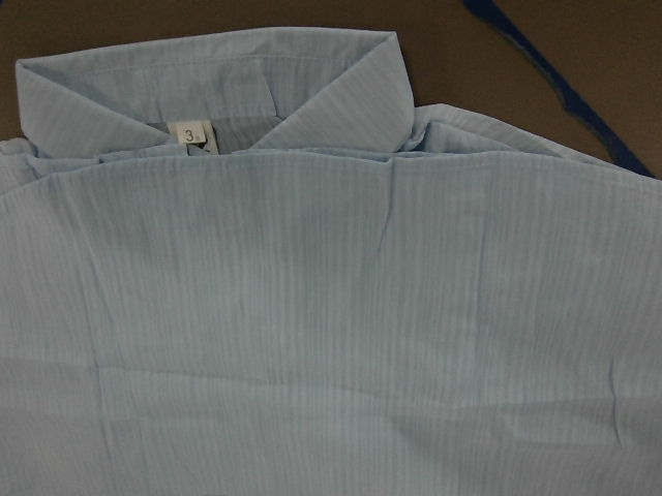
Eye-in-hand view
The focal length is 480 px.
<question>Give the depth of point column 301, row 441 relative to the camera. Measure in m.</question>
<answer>Depth: 0.333 m.</answer>
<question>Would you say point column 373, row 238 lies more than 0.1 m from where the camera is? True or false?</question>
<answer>True.</answer>
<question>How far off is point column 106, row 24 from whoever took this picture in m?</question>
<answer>0.245 m, roughly.</answer>
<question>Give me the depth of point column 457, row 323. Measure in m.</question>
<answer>That's 0.284 m.</answer>
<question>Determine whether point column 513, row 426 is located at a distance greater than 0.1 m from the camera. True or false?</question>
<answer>True.</answer>
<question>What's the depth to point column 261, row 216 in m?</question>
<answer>Looks like 0.275 m.</answer>
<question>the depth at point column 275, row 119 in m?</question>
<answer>The camera is 0.254 m from point column 275, row 119.</answer>
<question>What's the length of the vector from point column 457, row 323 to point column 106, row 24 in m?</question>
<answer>Somewhere around 0.252 m.</answer>
